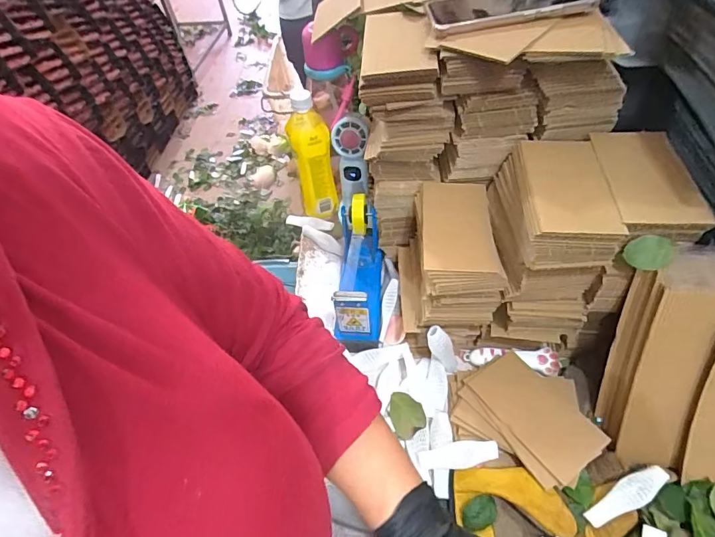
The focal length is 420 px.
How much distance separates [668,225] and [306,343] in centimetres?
34.9

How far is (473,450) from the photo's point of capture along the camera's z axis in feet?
1.563

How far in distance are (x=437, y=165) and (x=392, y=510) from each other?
394 millimetres

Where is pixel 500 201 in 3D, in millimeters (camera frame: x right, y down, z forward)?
(168, -78, 497)

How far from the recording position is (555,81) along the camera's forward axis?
0.442 m

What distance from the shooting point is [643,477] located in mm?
422

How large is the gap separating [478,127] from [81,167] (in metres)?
0.412

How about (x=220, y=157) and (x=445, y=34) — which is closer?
(x=445, y=34)

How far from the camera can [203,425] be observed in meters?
0.187

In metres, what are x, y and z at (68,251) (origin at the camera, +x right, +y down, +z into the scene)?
(-0.120, -0.007, 0.176)

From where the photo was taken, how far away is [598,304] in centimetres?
46.5

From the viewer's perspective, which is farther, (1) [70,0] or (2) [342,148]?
(1) [70,0]

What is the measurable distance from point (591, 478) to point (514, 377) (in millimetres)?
129

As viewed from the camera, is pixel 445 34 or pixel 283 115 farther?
pixel 283 115

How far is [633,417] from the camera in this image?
1.497 ft

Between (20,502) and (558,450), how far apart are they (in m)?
0.477

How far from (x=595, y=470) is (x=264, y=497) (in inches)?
16.55

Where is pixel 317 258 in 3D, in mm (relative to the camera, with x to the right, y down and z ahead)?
(-68, -18, 717)

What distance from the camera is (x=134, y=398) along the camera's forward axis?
0.168m

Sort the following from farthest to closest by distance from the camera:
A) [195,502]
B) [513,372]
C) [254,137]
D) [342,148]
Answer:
[254,137] → [342,148] → [513,372] → [195,502]

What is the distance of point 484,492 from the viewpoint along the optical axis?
0.452 metres

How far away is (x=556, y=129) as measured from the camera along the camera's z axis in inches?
19.18

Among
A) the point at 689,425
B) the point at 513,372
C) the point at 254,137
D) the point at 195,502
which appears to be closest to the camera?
the point at 195,502
